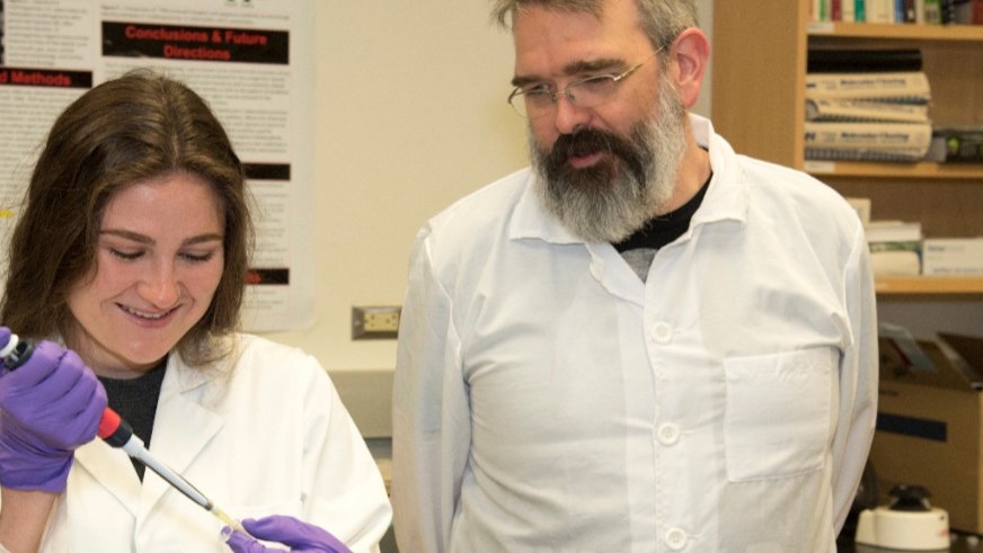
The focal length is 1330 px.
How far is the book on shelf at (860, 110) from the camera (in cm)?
281.4
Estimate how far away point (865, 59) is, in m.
2.85
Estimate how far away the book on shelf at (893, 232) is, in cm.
286.1
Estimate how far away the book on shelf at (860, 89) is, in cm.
283.8
